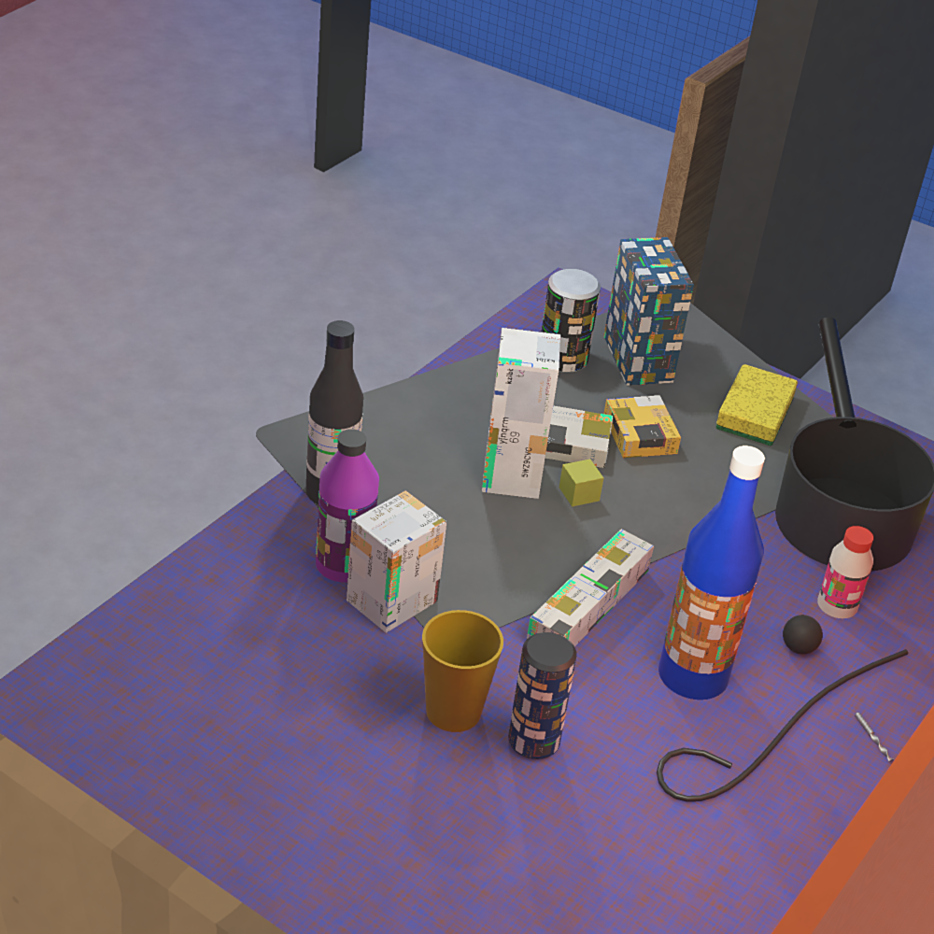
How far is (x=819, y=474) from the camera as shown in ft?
6.966

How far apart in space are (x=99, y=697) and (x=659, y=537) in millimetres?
667

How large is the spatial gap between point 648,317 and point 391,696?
64.6 cm

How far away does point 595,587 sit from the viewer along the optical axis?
1.889m

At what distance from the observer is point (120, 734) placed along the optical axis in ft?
5.655

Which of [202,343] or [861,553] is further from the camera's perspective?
[202,343]

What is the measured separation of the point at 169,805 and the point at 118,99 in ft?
10.623

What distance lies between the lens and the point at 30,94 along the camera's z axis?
454.4 centimetres

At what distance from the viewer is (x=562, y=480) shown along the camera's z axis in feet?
6.760

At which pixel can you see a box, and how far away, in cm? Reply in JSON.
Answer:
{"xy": [647, 310], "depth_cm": 217.2}

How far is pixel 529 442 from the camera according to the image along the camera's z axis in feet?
6.570

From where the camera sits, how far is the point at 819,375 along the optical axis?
3.905 meters

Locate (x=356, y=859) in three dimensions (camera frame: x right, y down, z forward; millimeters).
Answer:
(-104, 367, 1634)

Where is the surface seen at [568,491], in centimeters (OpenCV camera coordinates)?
(11.9, 2.9, 205.1)

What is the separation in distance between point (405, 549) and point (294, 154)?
110.22 inches

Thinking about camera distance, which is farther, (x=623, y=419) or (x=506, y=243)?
(x=506, y=243)

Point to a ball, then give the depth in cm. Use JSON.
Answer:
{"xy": [802, 634], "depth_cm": 187.1}

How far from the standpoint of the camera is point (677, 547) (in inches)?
79.22

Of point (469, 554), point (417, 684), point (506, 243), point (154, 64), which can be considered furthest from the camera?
point (154, 64)
